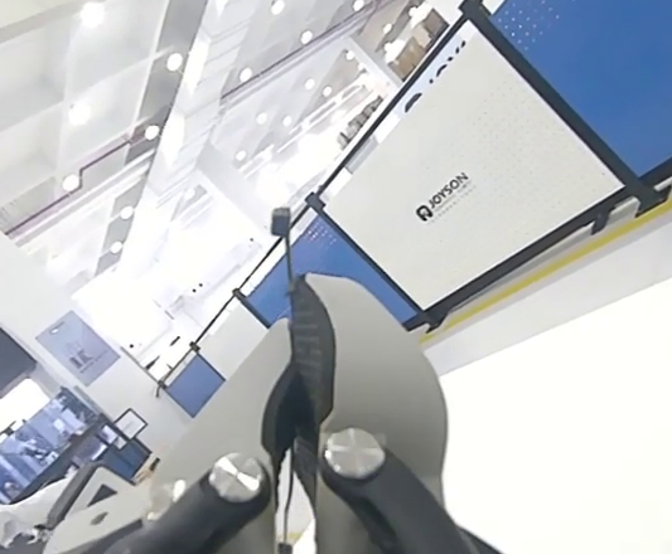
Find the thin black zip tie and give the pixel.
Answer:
[285,247]

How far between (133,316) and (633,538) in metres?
7.73

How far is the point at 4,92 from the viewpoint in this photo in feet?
21.19

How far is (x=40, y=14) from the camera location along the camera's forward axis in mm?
5810

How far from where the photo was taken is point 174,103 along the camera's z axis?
814.5 centimetres

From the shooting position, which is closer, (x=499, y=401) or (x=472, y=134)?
(x=499, y=401)

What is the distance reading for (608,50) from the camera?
225.2cm

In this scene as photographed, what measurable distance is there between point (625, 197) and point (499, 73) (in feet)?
2.46

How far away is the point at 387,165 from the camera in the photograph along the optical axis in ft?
10.01

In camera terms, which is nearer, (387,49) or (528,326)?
(528,326)

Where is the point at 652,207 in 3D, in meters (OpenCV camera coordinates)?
(1.259, -0.264, 2.358)

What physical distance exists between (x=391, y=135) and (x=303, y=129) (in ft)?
19.32

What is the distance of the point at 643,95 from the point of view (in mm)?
2271

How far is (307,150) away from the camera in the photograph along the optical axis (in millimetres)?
8568

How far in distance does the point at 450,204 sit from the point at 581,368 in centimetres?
255.4

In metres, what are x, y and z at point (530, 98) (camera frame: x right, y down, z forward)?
(0.815, -0.730, 2.496)

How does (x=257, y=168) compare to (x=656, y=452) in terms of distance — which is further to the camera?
(x=257, y=168)

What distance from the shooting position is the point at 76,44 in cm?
671.7
